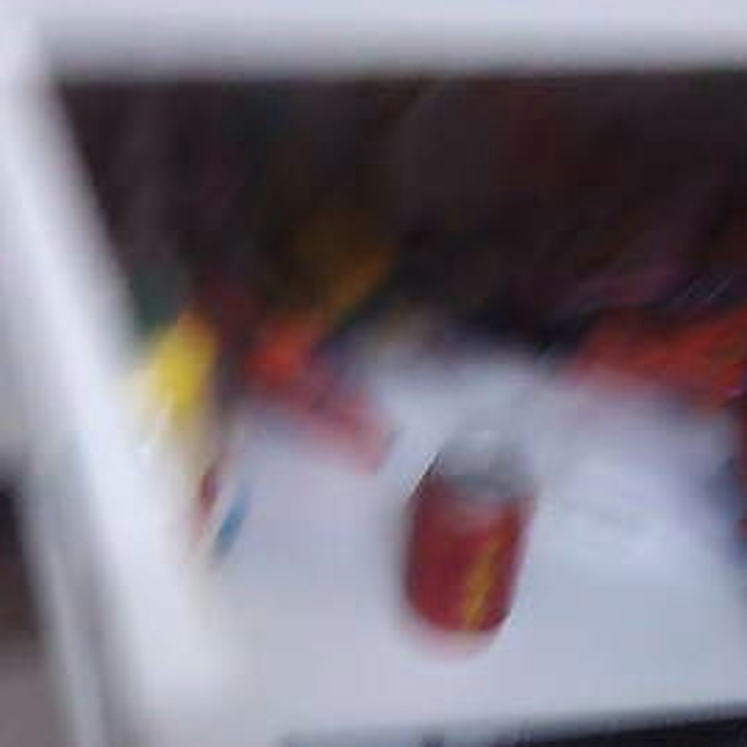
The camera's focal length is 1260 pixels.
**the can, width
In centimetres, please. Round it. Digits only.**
7

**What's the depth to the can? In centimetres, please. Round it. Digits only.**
69

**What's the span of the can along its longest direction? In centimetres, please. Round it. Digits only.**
12

